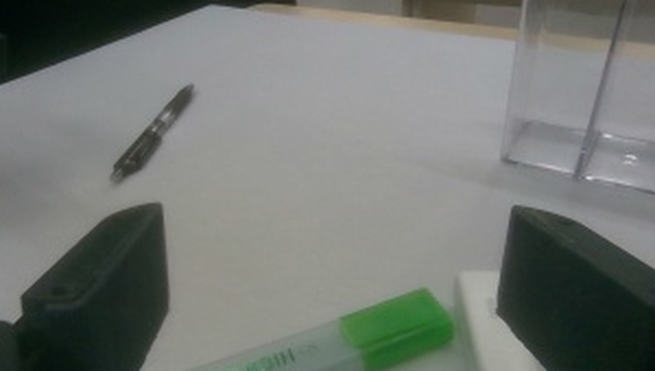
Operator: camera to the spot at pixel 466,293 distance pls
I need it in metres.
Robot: 0.188 meters
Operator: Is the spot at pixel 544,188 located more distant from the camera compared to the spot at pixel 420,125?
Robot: nope
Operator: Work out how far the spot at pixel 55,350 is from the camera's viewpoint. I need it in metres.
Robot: 0.061 meters
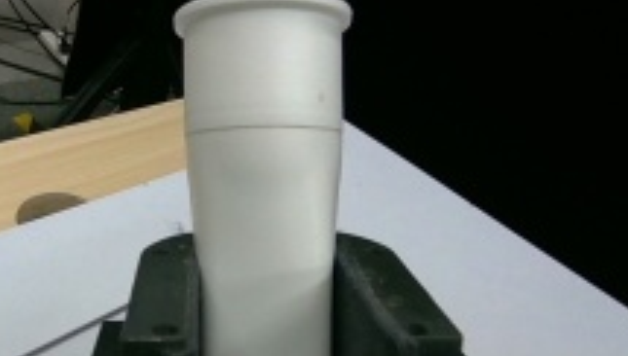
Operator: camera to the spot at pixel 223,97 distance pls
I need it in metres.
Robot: 0.081 meters
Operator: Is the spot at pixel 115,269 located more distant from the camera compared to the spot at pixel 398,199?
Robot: nope
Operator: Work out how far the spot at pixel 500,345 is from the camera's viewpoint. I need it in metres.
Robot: 0.362 meters
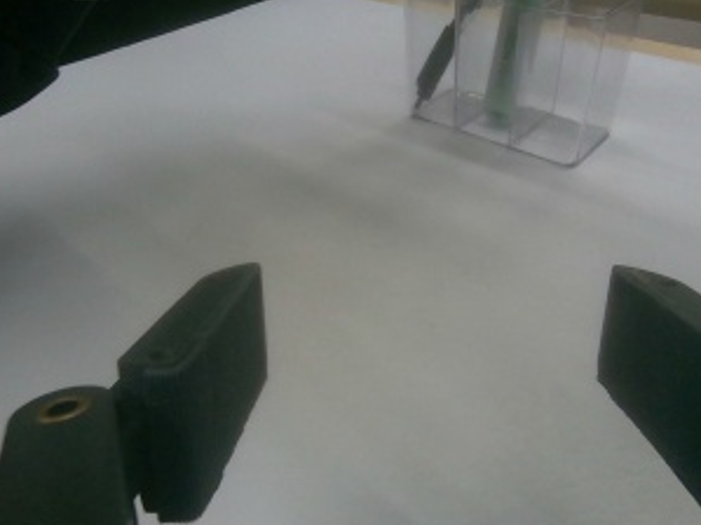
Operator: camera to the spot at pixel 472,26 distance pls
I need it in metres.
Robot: 0.287 meters
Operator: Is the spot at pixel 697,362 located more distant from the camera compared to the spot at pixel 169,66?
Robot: nope
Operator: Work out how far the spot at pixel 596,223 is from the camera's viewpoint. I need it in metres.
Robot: 0.256 meters
